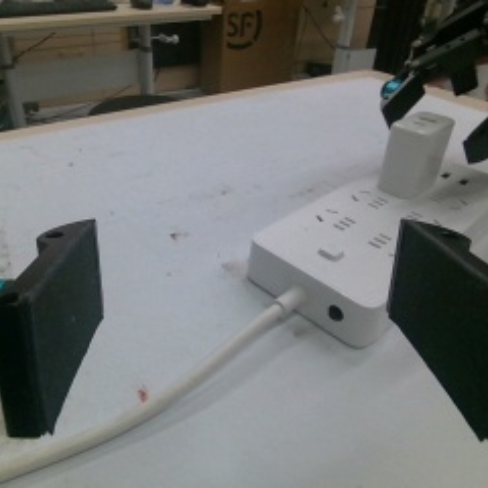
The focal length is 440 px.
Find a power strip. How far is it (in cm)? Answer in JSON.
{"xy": [322, 251], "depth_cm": 25.6}
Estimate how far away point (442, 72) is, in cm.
32.0
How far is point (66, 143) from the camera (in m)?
0.456
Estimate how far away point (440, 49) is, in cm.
31.9
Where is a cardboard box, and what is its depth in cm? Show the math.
Pixel: (251, 35)
Opposite edges: (202, 46), (293, 46)
Apparent span = 293 - 202 = 91 px
Real span ≈ 57.6 cm
Depth = focal length * real span / apparent span = 440 * 57.6 / 91 = 278.5 cm
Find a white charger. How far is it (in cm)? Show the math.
Pixel: (417, 139)
Opposite edges: (400, 195), (427, 112)
Apparent span = sqrt((427 - 400)^2 + (195 - 112)^2) = 87 px
Real span ≈ 6.1 cm
Depth = focal length * real span / apparent span = 440 * 6.1 / 87 = 30.9 cm
